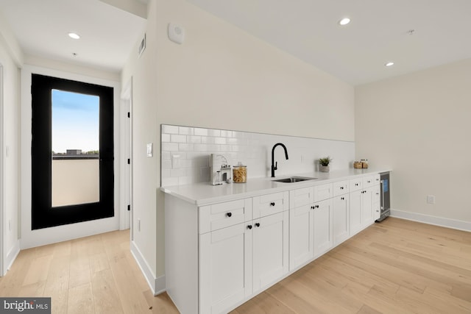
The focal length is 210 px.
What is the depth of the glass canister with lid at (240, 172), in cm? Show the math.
Endpoints: (239, 161), (239, 183)
Actual span ≈ 21.3 cm
Span in the image = 183 - 161 = 22 px
Depth = focal length × actual span / span in the image = 210 × 21.3 / 22 = 203.3 cm
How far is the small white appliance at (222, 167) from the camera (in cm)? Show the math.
Endpoints: (220, 154), (220, 184)
Actual span ≈ 28.5 cm
Span in the image = 184 - 154 = 30 px
Depth = focal length × actual span / span in the image = 210 × 28.5 / 30 = 199.5 cm
